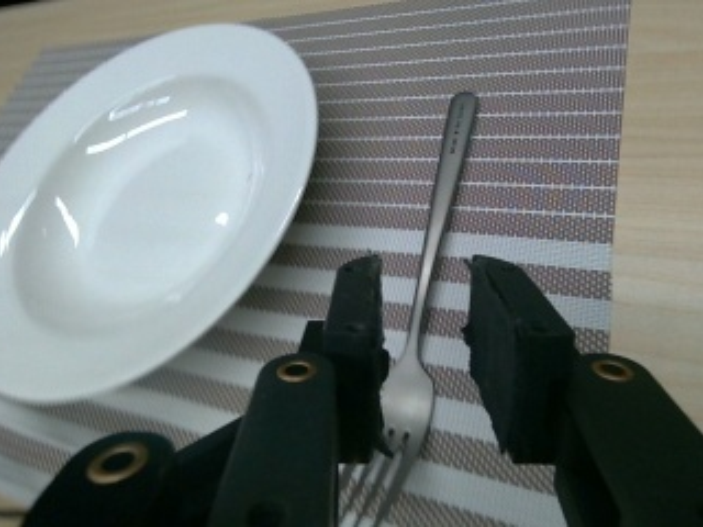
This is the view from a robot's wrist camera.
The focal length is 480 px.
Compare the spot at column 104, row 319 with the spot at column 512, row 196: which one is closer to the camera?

The spot at column 512, row 196.

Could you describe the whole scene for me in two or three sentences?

A shiny white plate and a metal fork sit on a striped placemat, which lies on a light wooden table. Two black gripper fingers reach in from the bottom, one on each side of the fork.

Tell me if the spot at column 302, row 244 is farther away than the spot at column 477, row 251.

Yes.

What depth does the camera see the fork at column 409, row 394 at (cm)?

17.6 centimetres.

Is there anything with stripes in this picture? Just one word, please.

Yes

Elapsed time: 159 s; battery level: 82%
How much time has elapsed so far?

159 seconds

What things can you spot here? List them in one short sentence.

I can see a white plate, a metal fork, a striped placemat, a light wooden table and black gripper fingers.

